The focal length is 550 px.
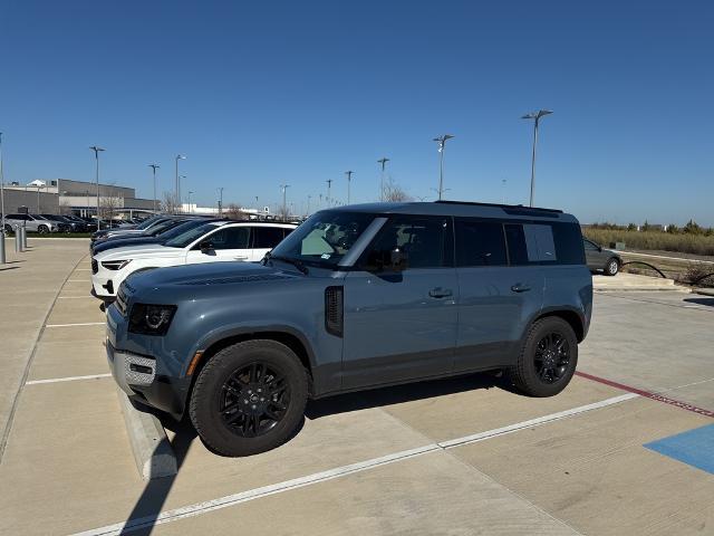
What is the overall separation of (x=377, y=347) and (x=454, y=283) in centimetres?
97

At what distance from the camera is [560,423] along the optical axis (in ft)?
16.3

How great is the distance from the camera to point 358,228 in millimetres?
4836

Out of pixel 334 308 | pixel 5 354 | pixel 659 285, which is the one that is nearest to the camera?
pixel 334 308

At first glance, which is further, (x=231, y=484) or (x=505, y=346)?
(x=505, y=346)

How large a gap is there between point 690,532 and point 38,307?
10215 millimetres

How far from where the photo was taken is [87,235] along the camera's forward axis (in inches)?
1613

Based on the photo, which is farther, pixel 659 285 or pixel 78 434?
pixel 659 285

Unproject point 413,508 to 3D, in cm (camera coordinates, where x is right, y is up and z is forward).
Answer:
(35, -149, 343)

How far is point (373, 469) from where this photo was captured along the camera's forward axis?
3.95 metres

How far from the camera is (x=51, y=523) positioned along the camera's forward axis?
3174 millimetres

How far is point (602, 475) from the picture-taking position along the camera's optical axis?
396cm

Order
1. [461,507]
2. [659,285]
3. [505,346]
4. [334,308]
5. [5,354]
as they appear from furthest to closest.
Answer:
1. [659,285]
2. [5,354]
3. [505,346]
4. [334,308]
5. [461,507]

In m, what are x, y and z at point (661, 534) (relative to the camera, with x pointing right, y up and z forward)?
(1.77, -1.55, 3.22)

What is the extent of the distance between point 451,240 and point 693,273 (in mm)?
17904

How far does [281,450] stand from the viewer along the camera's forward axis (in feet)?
13.8

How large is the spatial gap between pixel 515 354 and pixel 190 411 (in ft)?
10.4

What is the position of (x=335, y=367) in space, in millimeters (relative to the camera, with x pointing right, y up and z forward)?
(-172, -789, 4371)

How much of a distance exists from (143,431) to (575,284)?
14.5 feet

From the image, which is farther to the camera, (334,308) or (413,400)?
(413,400)

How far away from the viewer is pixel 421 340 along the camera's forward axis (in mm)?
4766

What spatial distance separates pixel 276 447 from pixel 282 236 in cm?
591

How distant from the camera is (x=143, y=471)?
3744 millimetres
